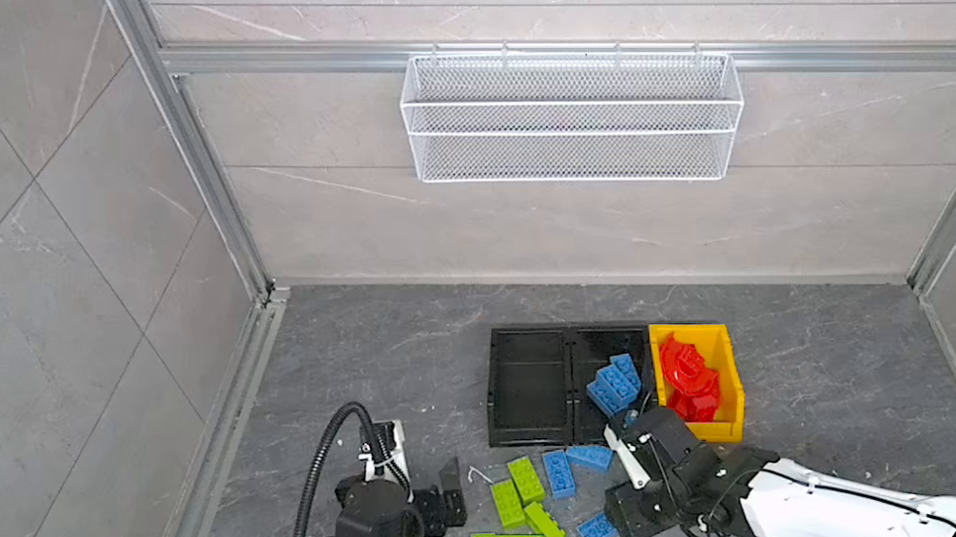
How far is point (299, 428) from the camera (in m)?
1.043
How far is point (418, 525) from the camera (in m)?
0.756
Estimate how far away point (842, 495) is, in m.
0.561
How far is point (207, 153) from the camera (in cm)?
104.2
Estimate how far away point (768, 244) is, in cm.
121.9
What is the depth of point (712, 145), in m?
1.002
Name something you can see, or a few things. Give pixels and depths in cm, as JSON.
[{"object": "green lego brick", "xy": [527, 483], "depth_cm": 95.9}, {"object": "green lego brick", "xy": [512, 513], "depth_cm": 93.5}, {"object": "blue lego brick", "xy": [623, 364], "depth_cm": 108.5}]
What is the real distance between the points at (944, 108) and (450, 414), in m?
0.861
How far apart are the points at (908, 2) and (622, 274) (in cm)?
58.7
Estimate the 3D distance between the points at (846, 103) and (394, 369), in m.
0.794
